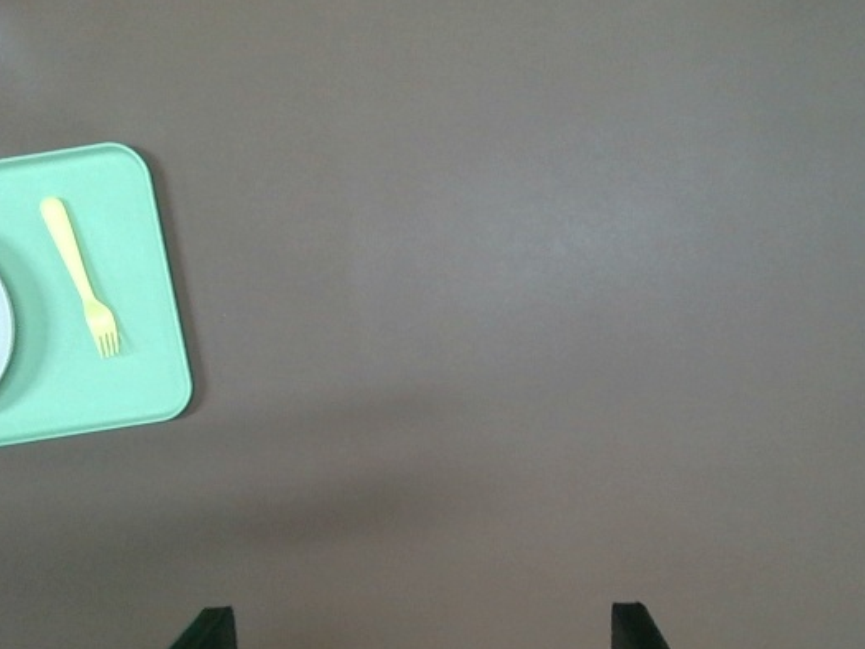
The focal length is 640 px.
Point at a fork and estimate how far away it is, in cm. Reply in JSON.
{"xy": [98, 313], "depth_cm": 60.9}
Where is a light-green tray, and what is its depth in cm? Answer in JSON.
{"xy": [58, 391], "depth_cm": 61.9}
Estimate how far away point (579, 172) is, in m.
0.599
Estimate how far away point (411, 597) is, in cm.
64.4
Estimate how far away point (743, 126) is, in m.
0.594
